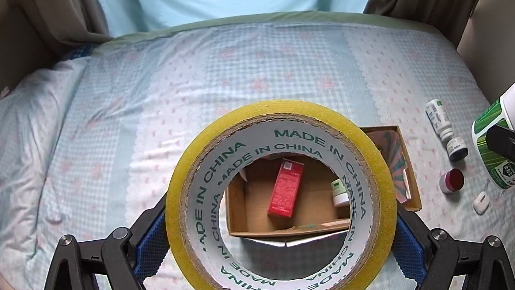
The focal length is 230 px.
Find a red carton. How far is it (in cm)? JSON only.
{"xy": [286, 188], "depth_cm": 38.0}
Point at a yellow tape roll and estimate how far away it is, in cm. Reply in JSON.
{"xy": [257, 130], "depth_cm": 9.4}
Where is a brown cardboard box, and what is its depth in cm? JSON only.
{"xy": [314, 216], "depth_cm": 39.2}
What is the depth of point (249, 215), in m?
0.39
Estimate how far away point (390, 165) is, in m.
0.41
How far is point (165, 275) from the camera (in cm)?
31.6
